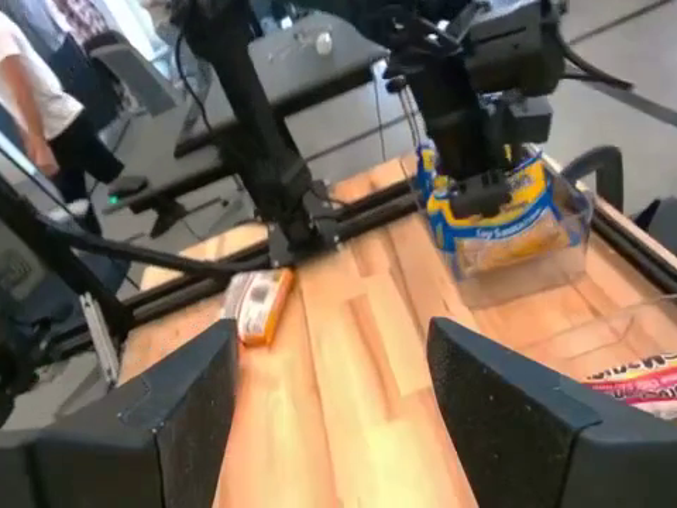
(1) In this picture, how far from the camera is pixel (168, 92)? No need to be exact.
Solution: 175 cm.
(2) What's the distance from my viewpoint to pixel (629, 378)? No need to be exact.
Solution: 36 cm.
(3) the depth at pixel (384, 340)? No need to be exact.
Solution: 59 cm.
